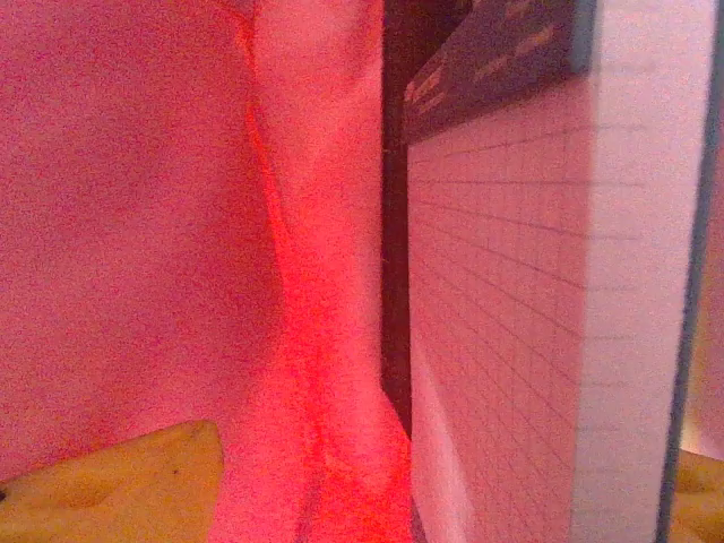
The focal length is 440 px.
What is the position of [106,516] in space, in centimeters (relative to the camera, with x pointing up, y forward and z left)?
(-3.2, 5.7, 3.4)

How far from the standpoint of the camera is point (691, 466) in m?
0.068

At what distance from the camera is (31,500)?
0.062m

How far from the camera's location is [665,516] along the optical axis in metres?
0.046

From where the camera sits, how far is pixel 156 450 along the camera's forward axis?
0.076 metres

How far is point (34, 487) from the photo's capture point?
65mm

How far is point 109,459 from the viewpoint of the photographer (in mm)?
73

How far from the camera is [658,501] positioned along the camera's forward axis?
45mm

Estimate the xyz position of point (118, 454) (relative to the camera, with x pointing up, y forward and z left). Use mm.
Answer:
(-31, 74, 42)

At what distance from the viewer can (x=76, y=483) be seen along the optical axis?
0.229 feet

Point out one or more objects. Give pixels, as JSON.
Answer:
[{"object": "grid-ruled notebook", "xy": [532, 317]}]
